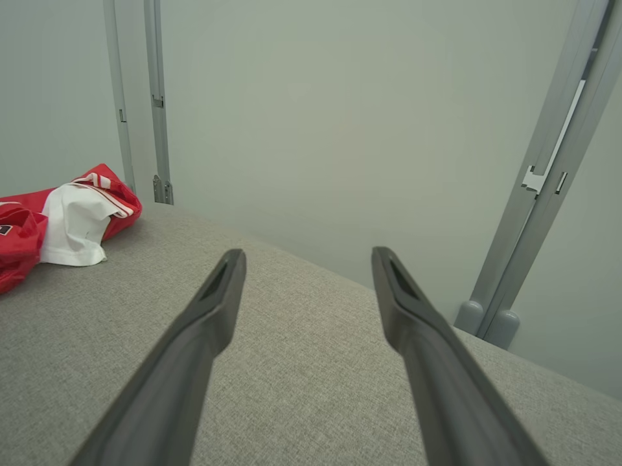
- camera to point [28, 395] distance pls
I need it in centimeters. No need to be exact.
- 20 centimeters.
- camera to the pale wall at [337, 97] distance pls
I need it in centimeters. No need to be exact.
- 62 centimeters.
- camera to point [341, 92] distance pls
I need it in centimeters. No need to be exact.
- 61 centimeters.
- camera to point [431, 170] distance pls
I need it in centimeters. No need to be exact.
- 57 centimeters.
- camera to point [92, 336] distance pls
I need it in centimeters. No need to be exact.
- 25 centimeters.
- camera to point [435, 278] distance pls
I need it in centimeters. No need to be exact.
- 62 centimeters.
